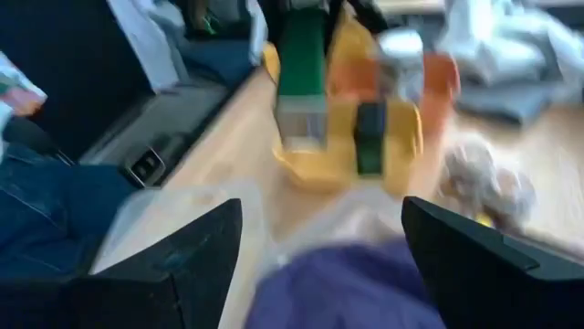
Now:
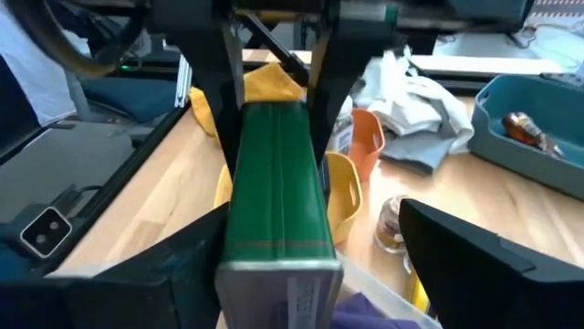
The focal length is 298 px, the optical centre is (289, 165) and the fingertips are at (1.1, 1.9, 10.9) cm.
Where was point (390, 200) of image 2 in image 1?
[455, 150]
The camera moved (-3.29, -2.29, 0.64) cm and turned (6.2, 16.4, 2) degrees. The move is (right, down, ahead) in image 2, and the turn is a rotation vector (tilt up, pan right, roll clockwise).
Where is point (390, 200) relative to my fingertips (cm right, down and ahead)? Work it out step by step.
Match in image 1: (455, 150)
Lens distortion: small
Without the rotation = (455, 150) rotated by (-6.2, -16.4, -2) degrees = (356, 179)
Shift in x = 356 - 390 = -34 px
Pixels from centre = 356 - 289 = 67 px
Depth = (focal length * move right - pixels from centre * move ahead) / shift = (298 * (-3.29) - 67 * 0.64) / (-34) = (-980.42 - 42.88) / (-34) = -1023.3 / (-34) = 30.1 cm
Right of the camera = (x - centre x) * depth / focal length = (390 - 289) * 30.1 / 298 = 10.2 cm
Down from the camera = (y - centre y) * depth / focal length = (200 - 165) * 30.1 / 298 = 3.5 cm
Offset = (right, down, depth) - fingertips = (10.2, 3.5, 30.1) - (1.1, 1.9, 10.9) = (9.1, 1.6, 19.2) cm
Is that point where the fingertips would close? no
